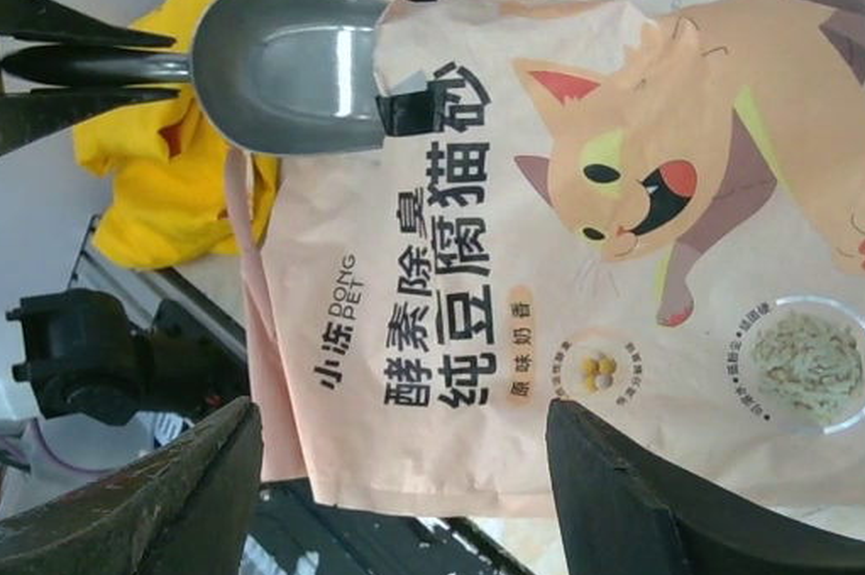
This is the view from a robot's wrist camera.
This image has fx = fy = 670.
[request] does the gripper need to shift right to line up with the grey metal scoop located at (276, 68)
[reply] no
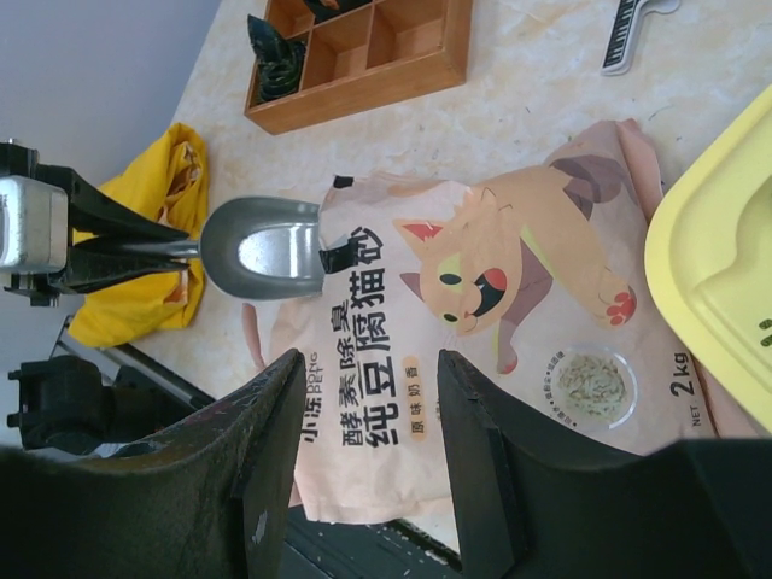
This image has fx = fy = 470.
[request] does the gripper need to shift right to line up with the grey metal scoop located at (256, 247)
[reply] no
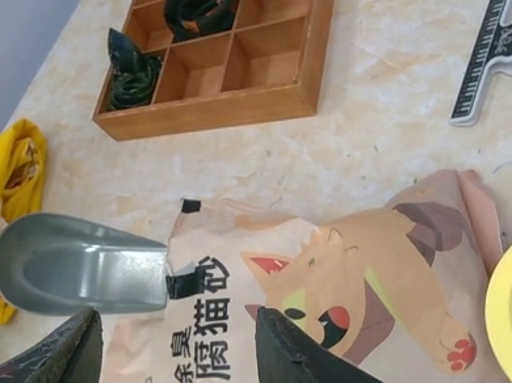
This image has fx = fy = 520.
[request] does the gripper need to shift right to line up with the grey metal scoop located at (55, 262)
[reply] no
